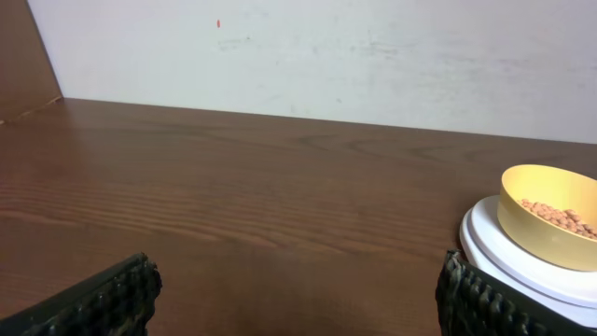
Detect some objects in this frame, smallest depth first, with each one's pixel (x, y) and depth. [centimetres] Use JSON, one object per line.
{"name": "white plate", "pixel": [579, 287], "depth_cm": 26.0}
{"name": "yellow bowl", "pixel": [560, 189], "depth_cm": 32.1}

